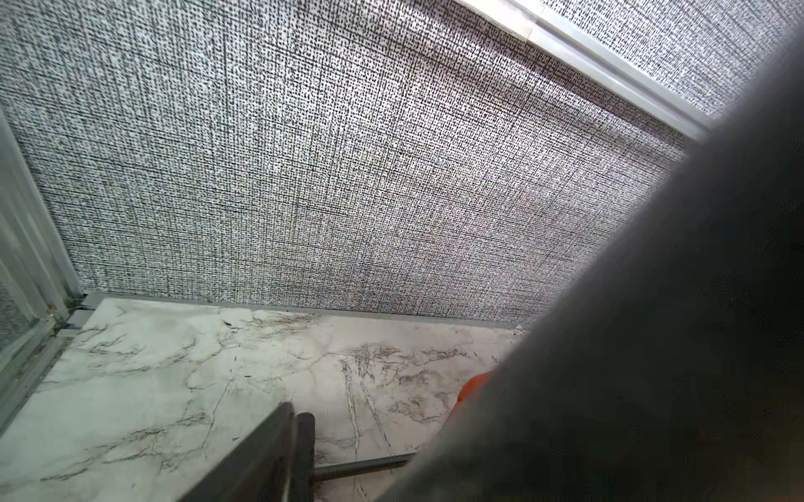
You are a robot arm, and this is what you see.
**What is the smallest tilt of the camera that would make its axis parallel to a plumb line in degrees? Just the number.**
55

